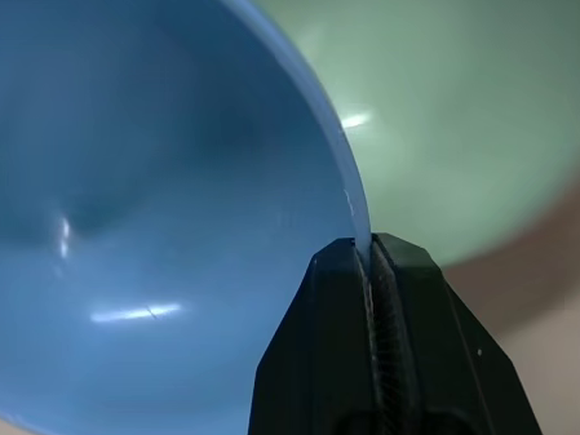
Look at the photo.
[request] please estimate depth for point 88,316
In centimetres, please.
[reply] I'd say 14.9 centimeters.
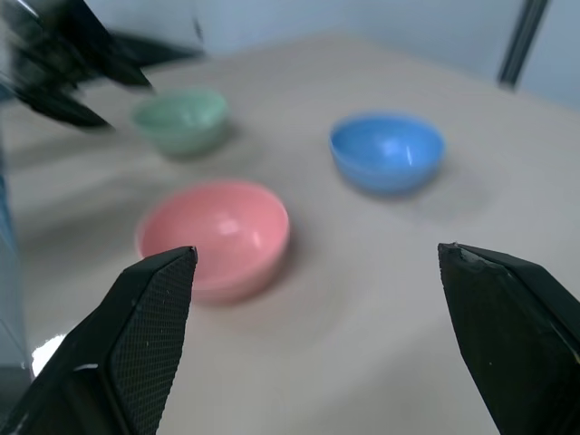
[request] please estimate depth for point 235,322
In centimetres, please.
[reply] I'd say 29.6 centimeters.
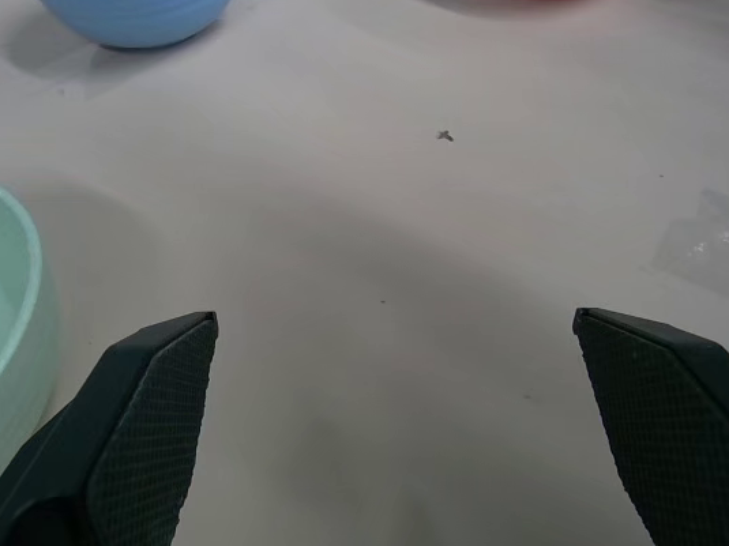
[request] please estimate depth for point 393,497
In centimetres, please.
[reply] I'd say 15.3 centimeters.
